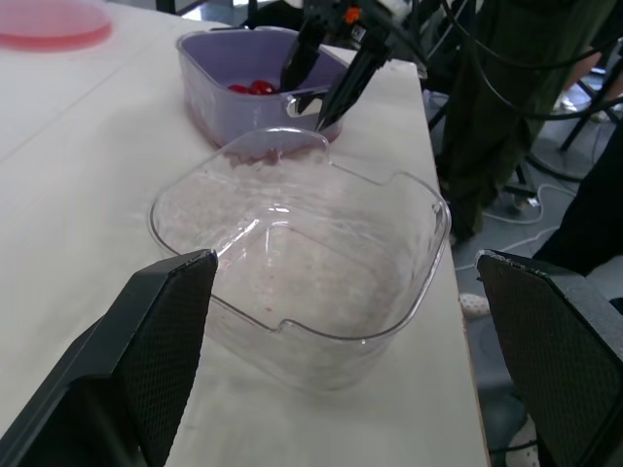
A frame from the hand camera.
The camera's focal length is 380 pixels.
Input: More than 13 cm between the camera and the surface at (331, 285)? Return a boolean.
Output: True
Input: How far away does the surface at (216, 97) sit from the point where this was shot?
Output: 31.7 cm
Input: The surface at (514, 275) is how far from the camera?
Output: 8.5 cm
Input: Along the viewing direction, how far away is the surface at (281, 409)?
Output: 20.9 cm
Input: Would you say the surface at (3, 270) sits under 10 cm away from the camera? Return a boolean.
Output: False
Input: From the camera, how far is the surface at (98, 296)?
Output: 23.4 cm
